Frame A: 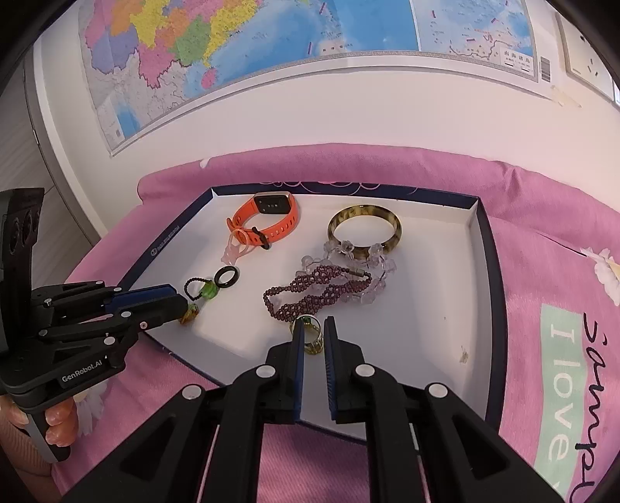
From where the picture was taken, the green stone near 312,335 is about 142mm away.
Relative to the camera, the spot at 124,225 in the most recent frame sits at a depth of 366mm.
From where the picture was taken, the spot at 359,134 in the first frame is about 242mm away.
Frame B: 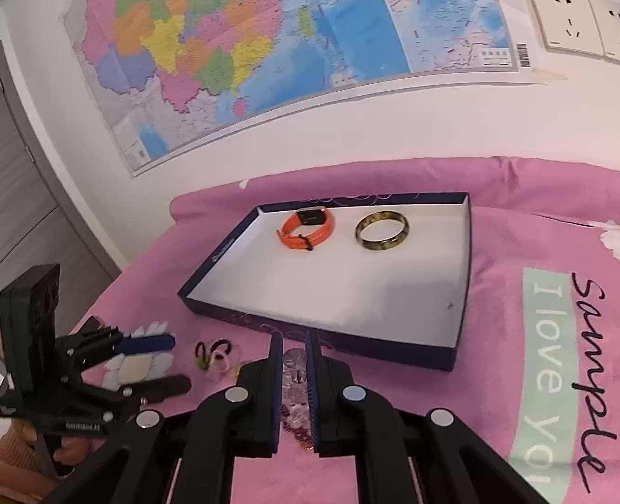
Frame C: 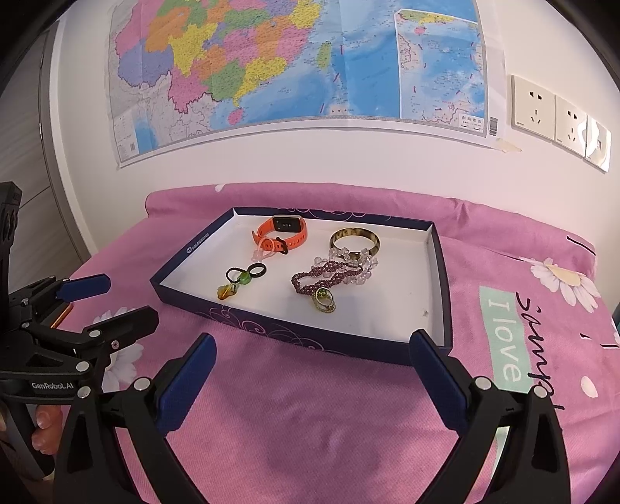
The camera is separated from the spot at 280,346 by 190mm.
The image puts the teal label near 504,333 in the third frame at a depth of 166mm.
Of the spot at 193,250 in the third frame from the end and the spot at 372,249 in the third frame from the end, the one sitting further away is the spot at 193,250 in the third frame from the end.
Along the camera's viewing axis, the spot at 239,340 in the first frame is 152mm out.
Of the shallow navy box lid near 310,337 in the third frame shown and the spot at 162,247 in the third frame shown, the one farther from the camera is the spot at 162,247 in the third frame shown.
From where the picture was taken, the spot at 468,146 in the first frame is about 192mm away.
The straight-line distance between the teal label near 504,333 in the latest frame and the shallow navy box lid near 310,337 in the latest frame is 186mm.
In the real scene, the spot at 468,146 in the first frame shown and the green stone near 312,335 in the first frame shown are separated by 249mm, point to point.
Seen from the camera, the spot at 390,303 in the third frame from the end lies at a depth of 148mm.
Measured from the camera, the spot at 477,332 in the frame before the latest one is 183mm away.
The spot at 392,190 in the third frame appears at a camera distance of 337mm.
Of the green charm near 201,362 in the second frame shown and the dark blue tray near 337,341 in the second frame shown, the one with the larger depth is the green charm.
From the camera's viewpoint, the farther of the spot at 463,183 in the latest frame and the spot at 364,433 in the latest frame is the spot at 463,183 in the latest frame.
